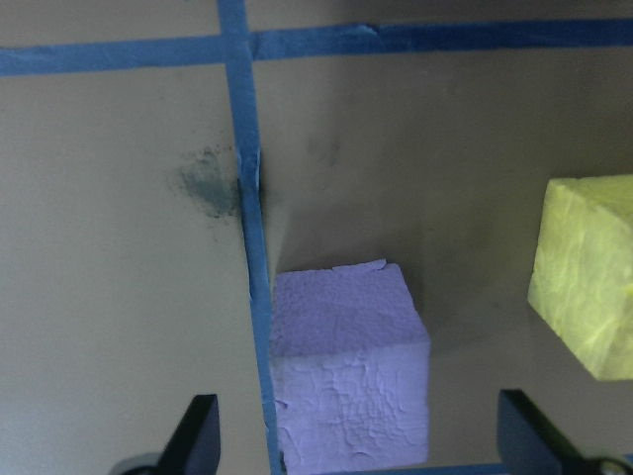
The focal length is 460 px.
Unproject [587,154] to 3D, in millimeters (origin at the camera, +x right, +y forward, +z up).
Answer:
(112, 193, 34)

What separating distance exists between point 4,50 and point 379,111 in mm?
143

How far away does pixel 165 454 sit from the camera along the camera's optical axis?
0.111m

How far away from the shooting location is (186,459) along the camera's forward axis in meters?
0.110

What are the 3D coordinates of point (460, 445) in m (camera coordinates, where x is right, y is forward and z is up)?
(0.080, 0.263, -0.122)

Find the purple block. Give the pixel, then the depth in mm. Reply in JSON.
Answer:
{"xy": [347, 365], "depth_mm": 159}

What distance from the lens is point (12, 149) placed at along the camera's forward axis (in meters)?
0.183

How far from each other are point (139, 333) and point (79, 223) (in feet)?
0.200

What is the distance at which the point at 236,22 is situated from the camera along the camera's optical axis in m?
0.167

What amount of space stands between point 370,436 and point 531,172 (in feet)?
0.418

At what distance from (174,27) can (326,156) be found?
0.074 meters

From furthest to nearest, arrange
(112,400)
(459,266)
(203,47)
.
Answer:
(112,400), (459,266), (203,47)

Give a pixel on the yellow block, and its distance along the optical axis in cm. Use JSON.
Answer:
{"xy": [589, 273], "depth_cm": 17.3}

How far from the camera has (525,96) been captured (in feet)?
0.597

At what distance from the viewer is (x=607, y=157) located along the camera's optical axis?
0.194m

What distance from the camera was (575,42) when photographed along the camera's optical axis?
0.174 metres

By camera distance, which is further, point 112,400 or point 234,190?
point 112,400

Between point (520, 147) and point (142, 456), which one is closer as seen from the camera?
point (520, 147)

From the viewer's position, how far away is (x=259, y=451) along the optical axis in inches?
10.20
